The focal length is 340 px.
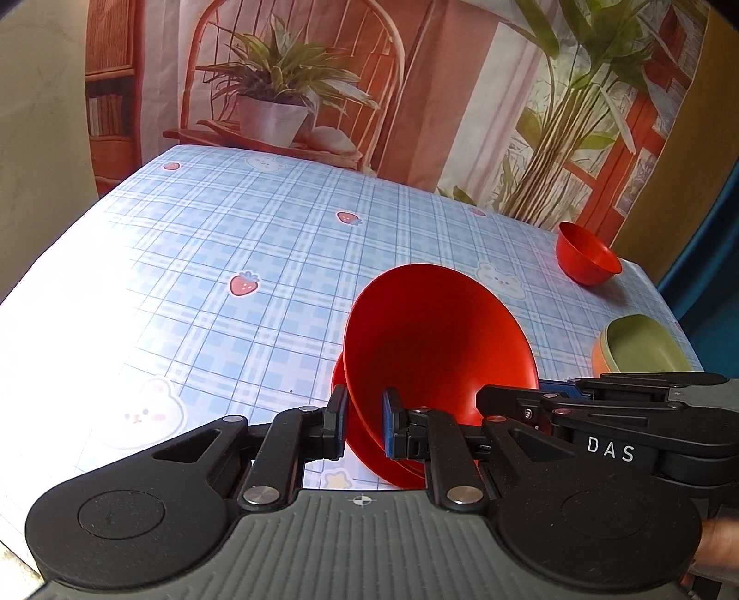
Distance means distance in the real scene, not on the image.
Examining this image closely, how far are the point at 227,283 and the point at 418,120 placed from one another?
0.414 metres

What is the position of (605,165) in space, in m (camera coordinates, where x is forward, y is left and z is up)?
(0.458, -0.423, 0.251)

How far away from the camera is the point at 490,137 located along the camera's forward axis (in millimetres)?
490

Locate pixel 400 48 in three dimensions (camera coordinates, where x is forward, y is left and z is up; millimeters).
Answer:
(409, -58, 385)

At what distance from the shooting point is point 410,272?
17.1cm

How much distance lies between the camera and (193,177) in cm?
37.4

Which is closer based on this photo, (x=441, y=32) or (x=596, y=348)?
(x=596, y=348)

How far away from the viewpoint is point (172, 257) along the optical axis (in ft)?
0.893

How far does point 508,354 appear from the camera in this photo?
177mm

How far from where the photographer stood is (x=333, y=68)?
446mm

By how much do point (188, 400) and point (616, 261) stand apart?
0.515m

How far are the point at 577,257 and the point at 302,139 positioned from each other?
1.507ft

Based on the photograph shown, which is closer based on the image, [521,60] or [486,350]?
[486,350]

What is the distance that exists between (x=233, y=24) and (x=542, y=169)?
22.56 inches

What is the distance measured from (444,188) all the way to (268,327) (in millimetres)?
453

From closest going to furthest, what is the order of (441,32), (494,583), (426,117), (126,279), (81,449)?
(494,583) → (81,449) → (126,279) → (441,32) → (426,117)

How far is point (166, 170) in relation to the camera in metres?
0.376

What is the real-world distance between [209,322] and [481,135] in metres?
0.491

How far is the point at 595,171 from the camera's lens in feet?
1.547

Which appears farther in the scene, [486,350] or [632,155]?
[632,155]

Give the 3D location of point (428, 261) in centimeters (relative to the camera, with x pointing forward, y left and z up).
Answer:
(34.7, -6.7, 4.8)

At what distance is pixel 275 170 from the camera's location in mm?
421

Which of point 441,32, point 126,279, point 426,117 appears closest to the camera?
point 126,279
